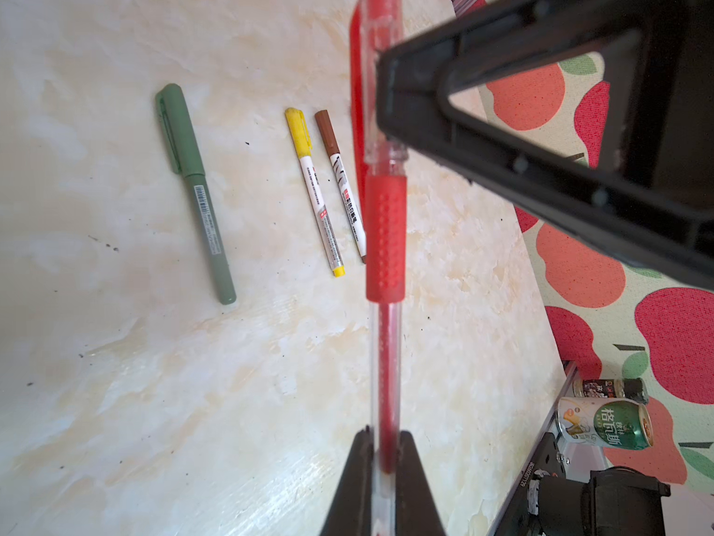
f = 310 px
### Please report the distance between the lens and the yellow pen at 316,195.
Around 27.1 cm

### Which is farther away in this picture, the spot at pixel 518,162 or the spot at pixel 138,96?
The spot at pixel 138,96

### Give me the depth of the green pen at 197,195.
Around 21.0 cm

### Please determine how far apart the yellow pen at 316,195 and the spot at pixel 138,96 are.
Around 12.8 cm

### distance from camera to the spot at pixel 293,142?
Around 27.8 cm

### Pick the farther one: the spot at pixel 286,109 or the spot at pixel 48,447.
The spot at pixel 286,109

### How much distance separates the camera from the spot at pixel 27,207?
Around 16.9 cm

